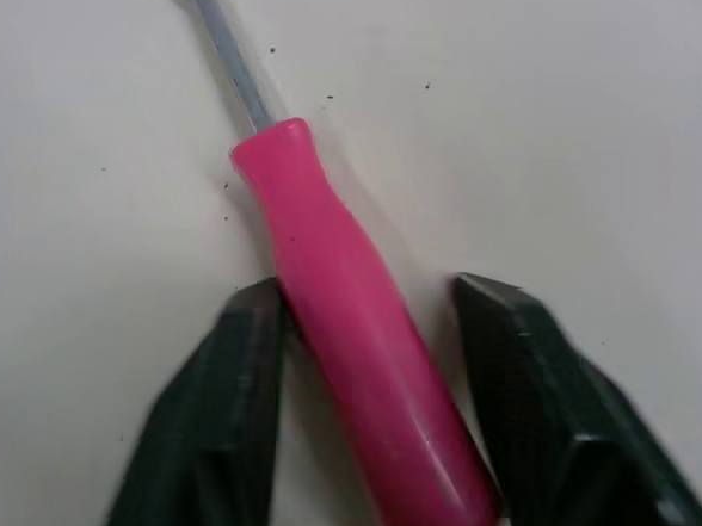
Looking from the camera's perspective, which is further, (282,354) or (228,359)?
(282,354)

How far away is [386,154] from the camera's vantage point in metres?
0.105

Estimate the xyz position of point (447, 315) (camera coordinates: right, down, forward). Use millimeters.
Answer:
(19, 11, 95)

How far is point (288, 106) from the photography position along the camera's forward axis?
0.356ft

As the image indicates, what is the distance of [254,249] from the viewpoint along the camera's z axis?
0.100 metres

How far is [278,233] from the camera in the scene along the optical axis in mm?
97

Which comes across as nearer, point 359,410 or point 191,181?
point 359,410

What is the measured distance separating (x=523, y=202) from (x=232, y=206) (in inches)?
2.53

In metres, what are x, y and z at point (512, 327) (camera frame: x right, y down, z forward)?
(0.025, 0.010, 0.073)

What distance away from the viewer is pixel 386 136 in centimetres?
10.6

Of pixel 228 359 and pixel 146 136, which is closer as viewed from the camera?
pixel 228 359

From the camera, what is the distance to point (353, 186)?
0.335ft

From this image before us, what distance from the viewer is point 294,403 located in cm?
9.3

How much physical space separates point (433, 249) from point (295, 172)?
33 millimetres

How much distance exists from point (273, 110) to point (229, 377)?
0.218 feet

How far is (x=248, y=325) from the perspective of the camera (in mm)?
75

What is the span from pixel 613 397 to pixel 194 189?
0.092 m

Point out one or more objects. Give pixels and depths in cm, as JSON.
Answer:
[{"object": "pink-handled screwdriver", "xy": [353, 378], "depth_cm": 8.4}]
